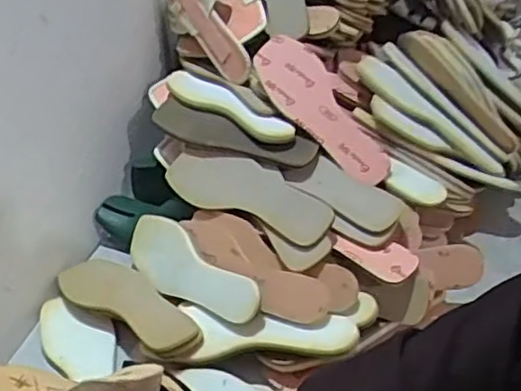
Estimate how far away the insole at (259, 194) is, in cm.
82.4
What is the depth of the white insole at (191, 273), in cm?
80.2
